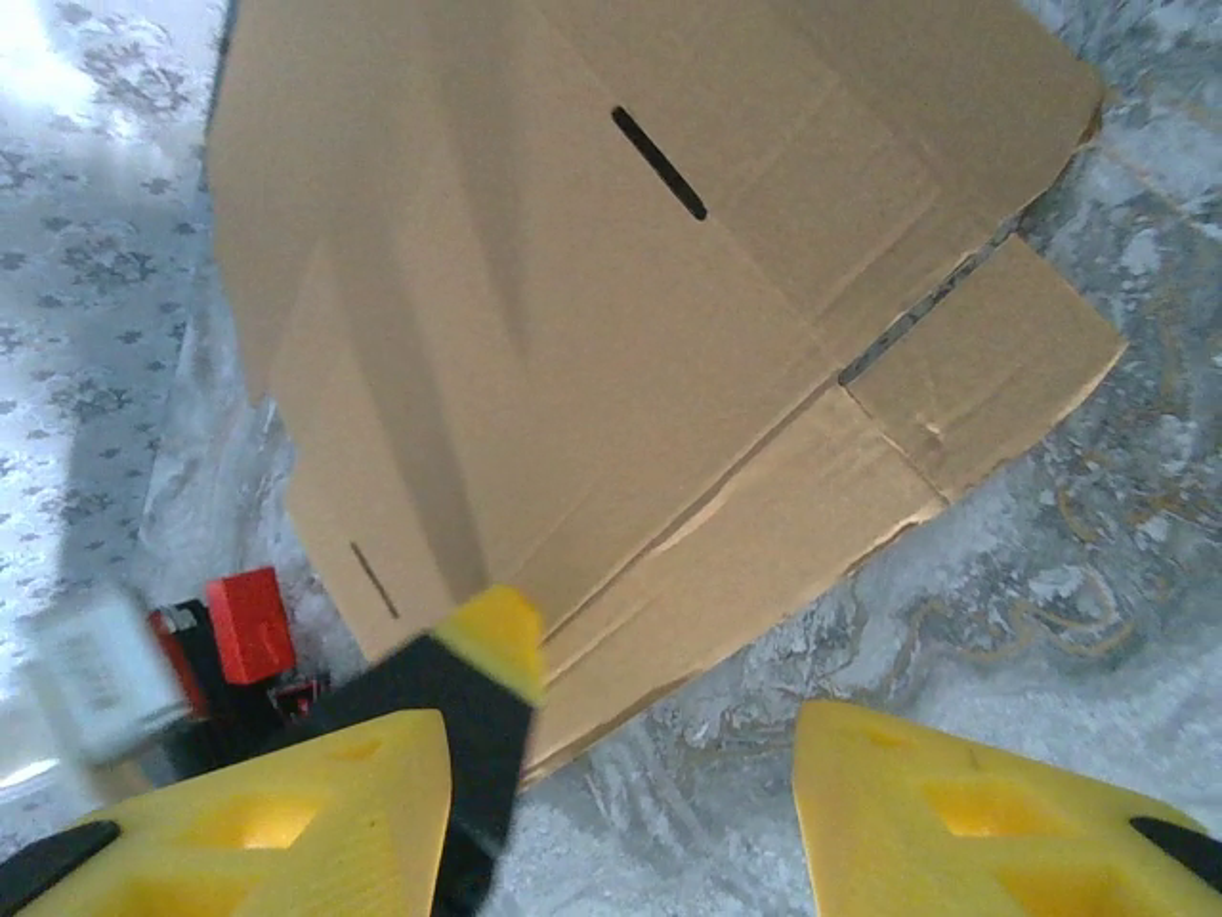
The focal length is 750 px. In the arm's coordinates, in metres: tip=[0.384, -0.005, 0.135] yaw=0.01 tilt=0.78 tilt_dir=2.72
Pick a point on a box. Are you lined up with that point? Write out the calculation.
Box: pixel (583, 268)
Spot straight below the gripper: (949, 545)
Offset right in the image ~ -0.093 m
Offset up in the image ~ 0.072 m
Image right, in the arm's axes = (cos(yaw), sin(yaw)) = (cos(0.01), sin(0.01)) = (1.000, 0.010)
Image up, in the arm's axes = (-sin(yaw), cos(yaw)) = (-0.010, 1.000)
Move = offset right * image right + offset up * image up = -0.093 * (1.000, 0.010) + 0.072 * (-0.010, 1.000) = (-0.094, 0.071) m
Target = tip + move = (0.384, -0.005) + (-0.094, 0.071) = (0.290, 0.066) m
Distance to move = sqrt((-0.094)**2 + 0.071**2) = 0.118 m
Lined up (within 0.02 m)? 0.118 >= 0.02, so no
